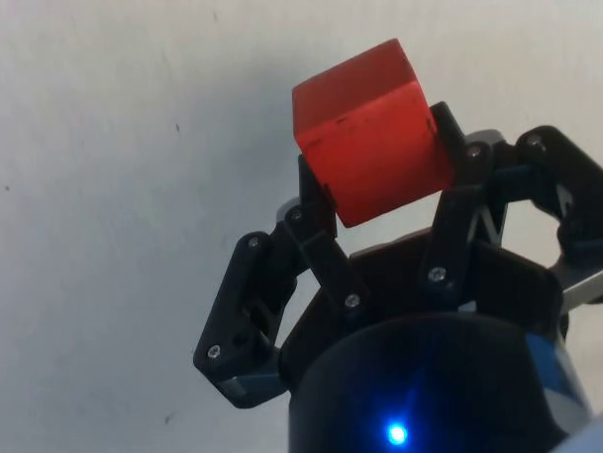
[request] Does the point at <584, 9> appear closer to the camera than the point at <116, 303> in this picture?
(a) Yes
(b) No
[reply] (a) Yes
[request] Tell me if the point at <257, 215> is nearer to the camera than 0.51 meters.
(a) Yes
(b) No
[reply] (a) Yes
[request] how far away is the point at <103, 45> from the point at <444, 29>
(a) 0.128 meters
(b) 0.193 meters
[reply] (b) 0.193 meters
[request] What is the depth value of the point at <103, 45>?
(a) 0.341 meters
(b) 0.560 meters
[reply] (a) 0.341 meters
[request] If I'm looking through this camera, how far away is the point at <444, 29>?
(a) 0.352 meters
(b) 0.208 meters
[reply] (a) 0.352 meters
